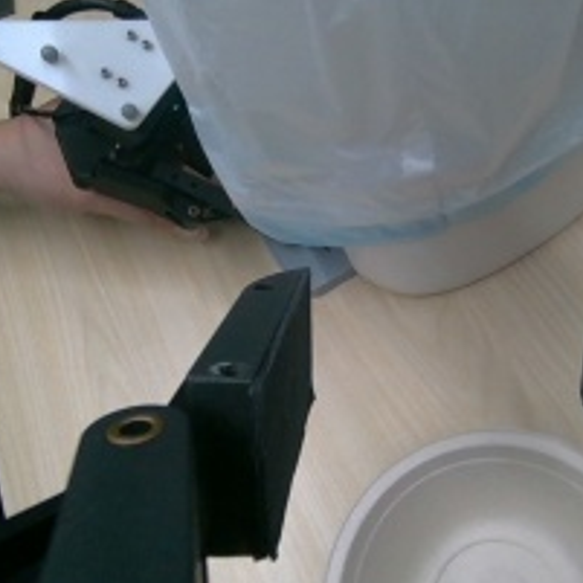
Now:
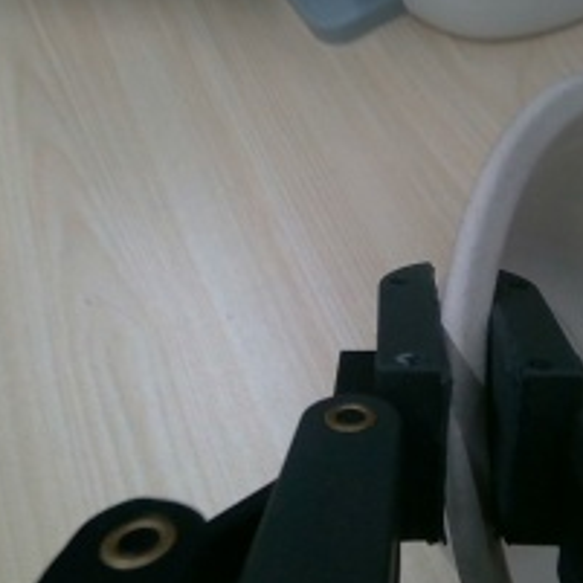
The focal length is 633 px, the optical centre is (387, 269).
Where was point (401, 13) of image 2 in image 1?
[356, 275]
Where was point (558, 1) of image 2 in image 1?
[459, 274]
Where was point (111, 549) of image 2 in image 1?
on the gripper
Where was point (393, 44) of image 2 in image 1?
[351, 297]
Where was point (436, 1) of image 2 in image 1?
[377, 277]
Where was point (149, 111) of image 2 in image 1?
[180, 351]
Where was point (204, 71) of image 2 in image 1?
[218, 318]
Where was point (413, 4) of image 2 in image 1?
[363, 274]
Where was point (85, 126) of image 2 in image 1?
[134, 363]
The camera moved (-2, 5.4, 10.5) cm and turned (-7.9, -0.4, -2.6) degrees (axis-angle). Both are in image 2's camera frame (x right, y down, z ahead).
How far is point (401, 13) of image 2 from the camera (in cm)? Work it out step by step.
In image 1: (356, 275)
Lens distortion: small
Corrected for the turn = (356, 275) rotated by (7.9, 0.4, 2.6) degrees = (362, 186)
Shift in y = 186 − 13 = 173 px
Pixels from centre = 186 − 269 = -83 px
Depth = (focal length × move down − pixels from centre × move ahead) ÷ shift = (633 × 5.4 − (-83) × 10.5) ÷ 173 = (3418.2 − (-871.5)) ÷ 173 = 4289.7 ÷ 173 = 24.8 cm
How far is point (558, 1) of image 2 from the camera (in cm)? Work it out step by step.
In image 1: (459, 274)
Lens distortion: small
Corrected for the turn = (459, 274) rotated by (7.9, 0.4, 2.6) degrees = (466, 190)
Shift in y = 190 − 1 = 189 px
Pixels from centre = 190 − 269 = -79 px
Depth = (focal length × move down − pixels from centre × move ahead) ÷ shift = (633 × 5.4 − (-79) × 10.5) ÷ 189 = (3418.2 − (-829.5)) ÷ 189 = 4247.7 ÷ 189 = 22.5 cm
